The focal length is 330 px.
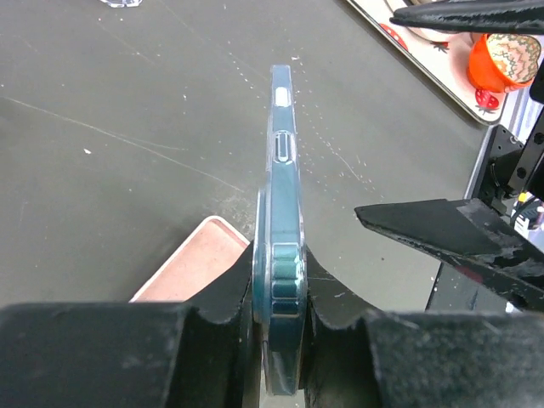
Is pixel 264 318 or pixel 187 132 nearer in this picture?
pixel 264 318

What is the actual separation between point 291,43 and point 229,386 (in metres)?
0.45

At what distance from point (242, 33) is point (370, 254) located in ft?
1.02

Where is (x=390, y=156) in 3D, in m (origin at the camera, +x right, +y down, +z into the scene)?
(0.154, -0.064, 0.447)

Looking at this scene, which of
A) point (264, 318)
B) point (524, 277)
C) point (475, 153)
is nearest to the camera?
point (264, 318)

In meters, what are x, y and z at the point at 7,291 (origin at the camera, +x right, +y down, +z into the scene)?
(-0.208, 0.067, 0.254)

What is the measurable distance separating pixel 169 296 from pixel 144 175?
0.12 metres

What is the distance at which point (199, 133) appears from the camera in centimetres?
35.1

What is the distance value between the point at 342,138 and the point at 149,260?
272 mm

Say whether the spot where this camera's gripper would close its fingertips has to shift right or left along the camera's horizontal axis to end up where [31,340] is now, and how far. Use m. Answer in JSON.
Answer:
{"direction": "left", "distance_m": 0.025}

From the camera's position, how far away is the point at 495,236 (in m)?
0.16

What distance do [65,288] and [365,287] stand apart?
0.30m

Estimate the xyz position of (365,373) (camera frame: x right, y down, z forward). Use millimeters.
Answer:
(10, 19, 36)

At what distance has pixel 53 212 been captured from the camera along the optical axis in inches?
11.03

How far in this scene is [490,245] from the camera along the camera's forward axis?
158mm

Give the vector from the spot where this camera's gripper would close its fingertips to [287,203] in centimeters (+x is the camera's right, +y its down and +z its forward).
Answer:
(0.2, -1.9, -5.9)

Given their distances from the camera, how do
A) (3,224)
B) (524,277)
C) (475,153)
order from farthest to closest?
1. (475,153)
2. (3,224)
3. (524,277)

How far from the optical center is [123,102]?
32.8cm

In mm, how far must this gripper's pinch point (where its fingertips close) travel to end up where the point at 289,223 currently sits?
66

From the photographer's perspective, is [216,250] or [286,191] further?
[216,250]

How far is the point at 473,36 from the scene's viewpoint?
0.57m

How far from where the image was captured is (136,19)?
0.36 m

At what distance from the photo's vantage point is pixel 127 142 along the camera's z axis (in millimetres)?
320

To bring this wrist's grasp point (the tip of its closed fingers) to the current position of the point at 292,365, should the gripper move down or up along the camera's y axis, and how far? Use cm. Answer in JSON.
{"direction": "down", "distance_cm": 2.4}

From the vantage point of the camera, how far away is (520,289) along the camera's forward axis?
0.478 ft

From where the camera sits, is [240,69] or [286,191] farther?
[240,69]

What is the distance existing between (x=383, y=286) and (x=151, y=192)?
277 mm
